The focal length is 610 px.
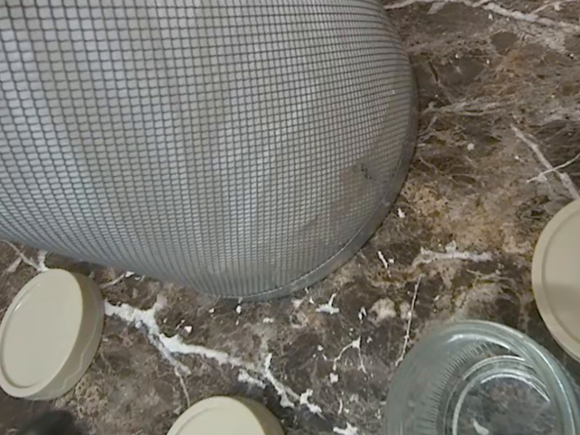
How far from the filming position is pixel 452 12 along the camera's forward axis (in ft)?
1.28

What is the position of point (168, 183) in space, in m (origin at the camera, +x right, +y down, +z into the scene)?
(-0.048, -0.015, 0.258)

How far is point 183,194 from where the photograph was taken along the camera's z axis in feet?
0.88

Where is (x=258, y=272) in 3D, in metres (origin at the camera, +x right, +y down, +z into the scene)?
(-0.015, 0.025, 0.351)

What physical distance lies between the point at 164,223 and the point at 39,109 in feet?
0.29

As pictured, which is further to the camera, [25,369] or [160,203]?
[25,369]

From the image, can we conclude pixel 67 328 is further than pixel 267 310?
Yes

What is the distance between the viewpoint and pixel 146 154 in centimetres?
24.0

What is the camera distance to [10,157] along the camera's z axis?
0.687ft

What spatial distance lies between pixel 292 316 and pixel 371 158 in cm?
10.9

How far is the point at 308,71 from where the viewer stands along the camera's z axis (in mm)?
272

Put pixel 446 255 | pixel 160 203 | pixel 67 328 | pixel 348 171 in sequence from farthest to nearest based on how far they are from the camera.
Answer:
pixel 67 328, pixel 446 255, pixel 348 171, pixel 160 203

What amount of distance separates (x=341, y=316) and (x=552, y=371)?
0.15 meters

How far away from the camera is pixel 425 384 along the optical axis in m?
0.30

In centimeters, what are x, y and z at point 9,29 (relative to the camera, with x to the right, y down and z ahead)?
(-7.6, -4.9, 17.3)

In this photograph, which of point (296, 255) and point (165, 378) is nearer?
point (296, 255)

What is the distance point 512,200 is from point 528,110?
5.3 centimetres

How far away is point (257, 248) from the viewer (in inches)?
12.87

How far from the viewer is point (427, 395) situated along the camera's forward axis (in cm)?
31.0

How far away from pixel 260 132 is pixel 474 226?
14.4 cm

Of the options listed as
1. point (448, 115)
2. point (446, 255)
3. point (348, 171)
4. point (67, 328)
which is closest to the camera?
point (348, 171)

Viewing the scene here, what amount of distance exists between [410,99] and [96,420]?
280mm

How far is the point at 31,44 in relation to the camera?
180 millimetres
